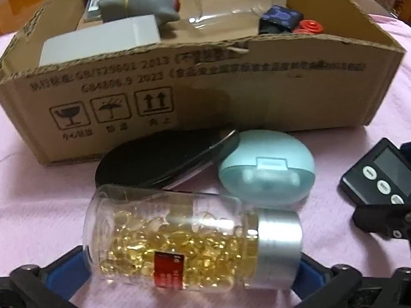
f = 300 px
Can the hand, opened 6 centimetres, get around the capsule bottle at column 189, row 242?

yes

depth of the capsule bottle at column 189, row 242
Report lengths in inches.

4.4 inches

